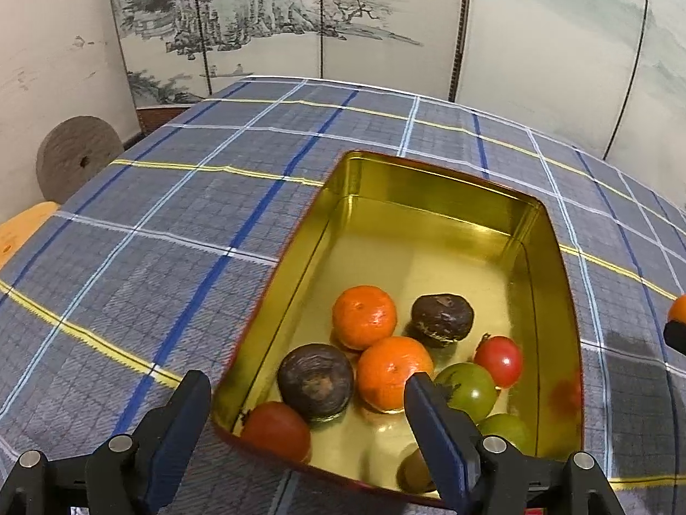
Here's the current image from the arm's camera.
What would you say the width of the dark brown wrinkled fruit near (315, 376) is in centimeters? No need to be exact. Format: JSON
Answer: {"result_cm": 4}
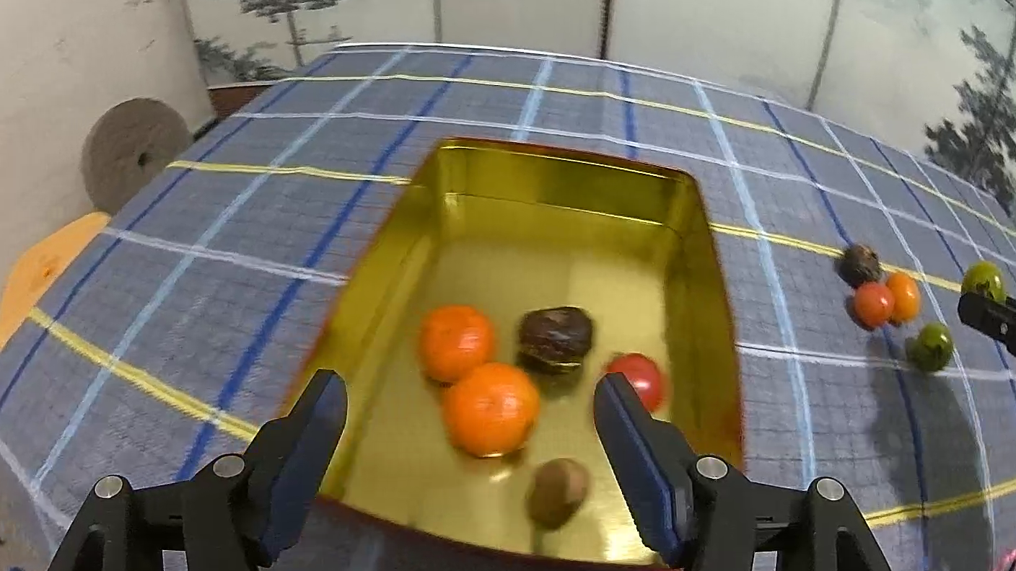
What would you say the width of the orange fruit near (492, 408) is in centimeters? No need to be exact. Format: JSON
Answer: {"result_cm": 4}
